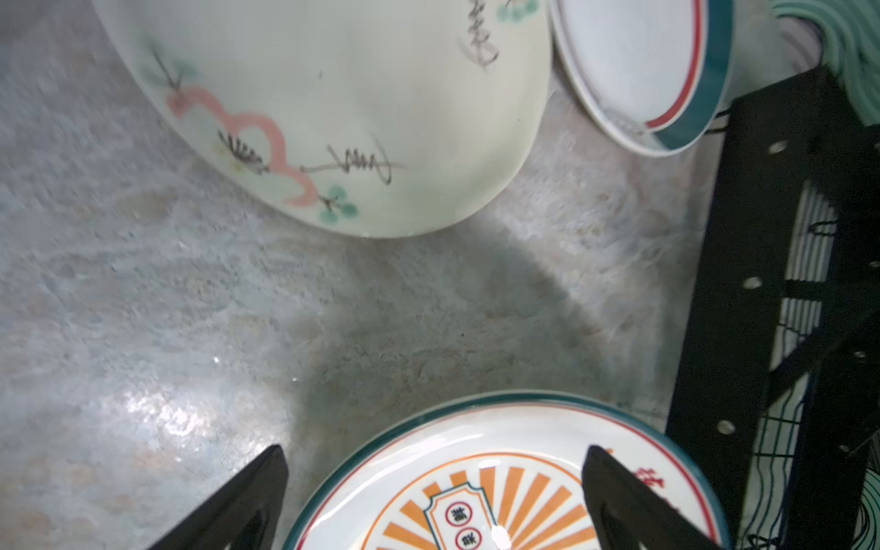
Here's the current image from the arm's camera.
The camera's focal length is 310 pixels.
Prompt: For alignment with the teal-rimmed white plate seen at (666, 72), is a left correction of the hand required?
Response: No

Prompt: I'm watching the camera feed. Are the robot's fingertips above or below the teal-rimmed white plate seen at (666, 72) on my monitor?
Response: In the shot, the robot's fingertips are below the teal-rimmed white plate seen at (666, 72).

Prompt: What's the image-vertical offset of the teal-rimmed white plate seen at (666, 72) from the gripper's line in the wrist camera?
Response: Looks like 116 millimetres up.

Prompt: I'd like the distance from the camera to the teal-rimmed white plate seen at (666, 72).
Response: Around 243 millimetres.

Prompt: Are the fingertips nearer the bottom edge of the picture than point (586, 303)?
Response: Yes.

